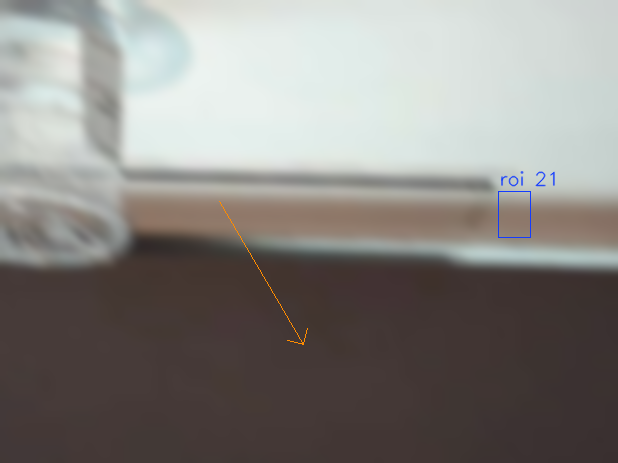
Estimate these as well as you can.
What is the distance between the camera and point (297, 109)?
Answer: 0.532 metres
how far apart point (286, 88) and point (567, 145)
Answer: 0.207 metres
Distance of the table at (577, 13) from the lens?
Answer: 0.430 metres
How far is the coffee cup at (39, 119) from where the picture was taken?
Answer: 0.366 metres
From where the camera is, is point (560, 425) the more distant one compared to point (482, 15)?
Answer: yes
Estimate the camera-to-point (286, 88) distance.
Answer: 0.504 metres
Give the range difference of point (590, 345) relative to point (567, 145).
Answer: 0.140 metres
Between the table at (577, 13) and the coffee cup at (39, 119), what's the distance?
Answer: 0.275 metres
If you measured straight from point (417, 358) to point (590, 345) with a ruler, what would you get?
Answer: 0.145 metres
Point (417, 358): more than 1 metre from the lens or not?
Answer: no
